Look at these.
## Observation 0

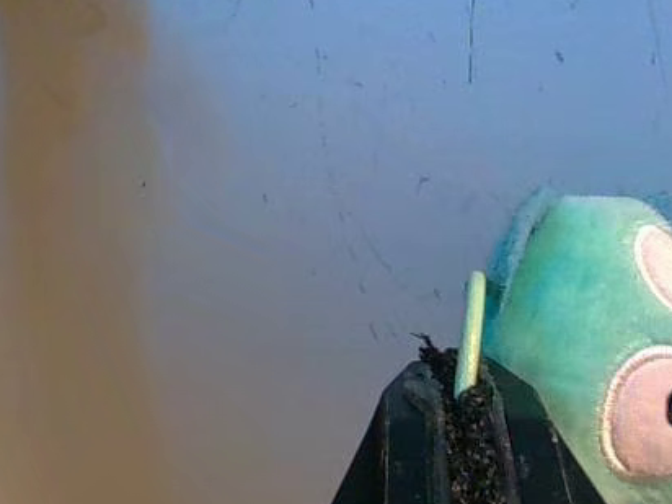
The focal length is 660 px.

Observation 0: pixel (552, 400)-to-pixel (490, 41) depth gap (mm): 73
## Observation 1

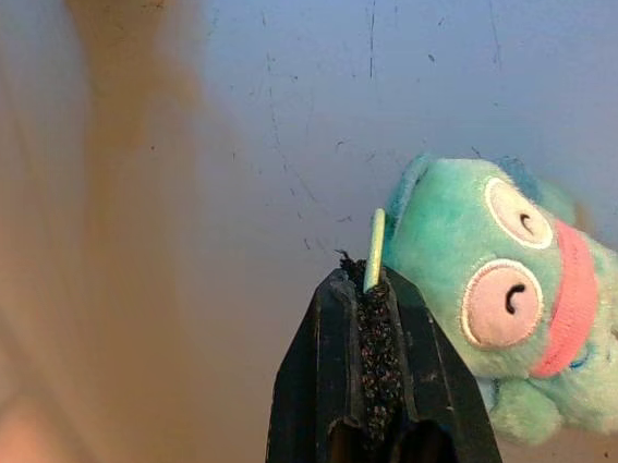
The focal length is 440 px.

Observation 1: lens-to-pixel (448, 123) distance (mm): 169
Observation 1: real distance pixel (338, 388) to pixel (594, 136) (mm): 130
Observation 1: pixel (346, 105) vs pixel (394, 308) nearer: pixel (394, 308)
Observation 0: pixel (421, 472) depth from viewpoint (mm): 76
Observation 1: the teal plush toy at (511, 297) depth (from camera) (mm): 107
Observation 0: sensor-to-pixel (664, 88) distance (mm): 155
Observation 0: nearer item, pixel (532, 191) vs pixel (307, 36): pixel (532, 191)
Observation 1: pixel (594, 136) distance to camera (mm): 145
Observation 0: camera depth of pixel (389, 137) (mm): 201
